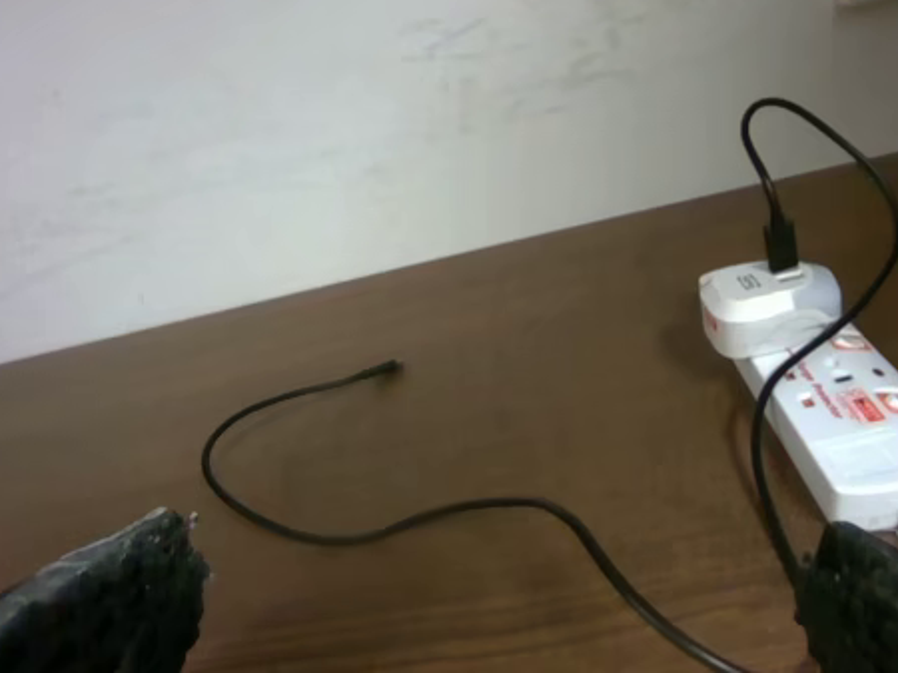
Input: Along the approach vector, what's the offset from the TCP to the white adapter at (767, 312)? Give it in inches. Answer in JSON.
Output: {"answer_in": 9.4}
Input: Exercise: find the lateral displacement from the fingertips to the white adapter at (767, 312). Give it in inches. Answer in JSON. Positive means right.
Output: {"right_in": 5.3}
